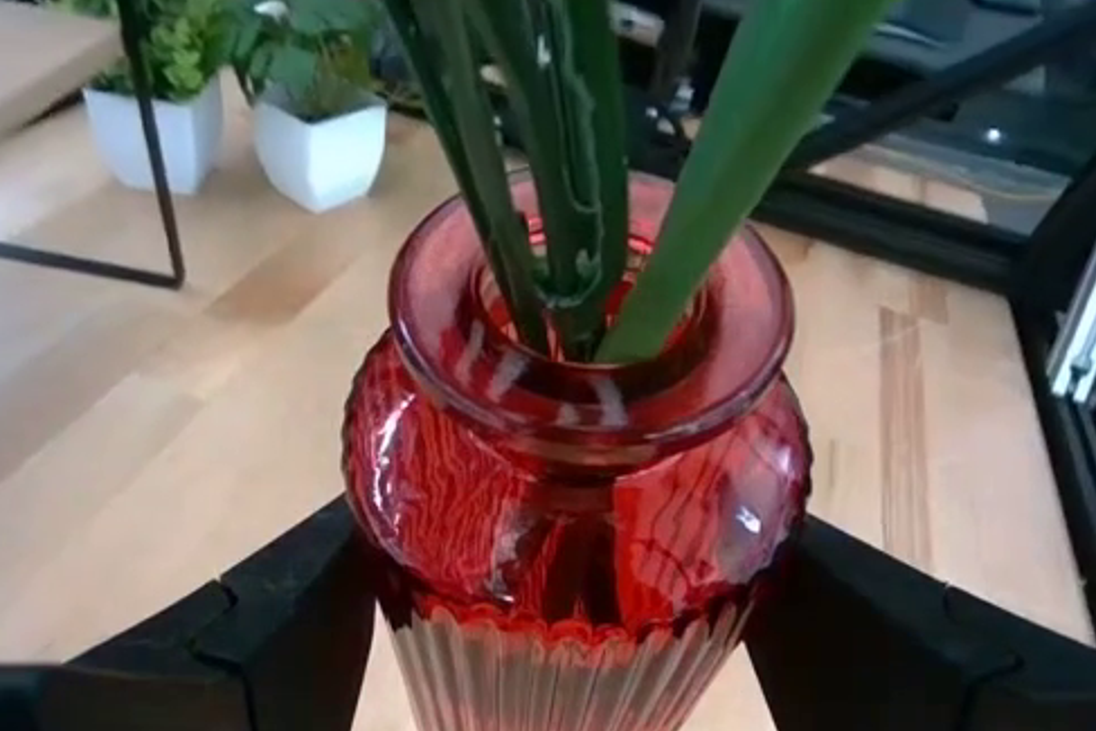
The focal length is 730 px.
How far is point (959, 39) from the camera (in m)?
0.743
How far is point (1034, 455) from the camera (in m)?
0.413
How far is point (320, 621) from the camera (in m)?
0.076
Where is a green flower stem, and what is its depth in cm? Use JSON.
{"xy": [804, 30], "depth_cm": 4.8}
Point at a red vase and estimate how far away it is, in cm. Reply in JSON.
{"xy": [579, 491], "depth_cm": 7.3}
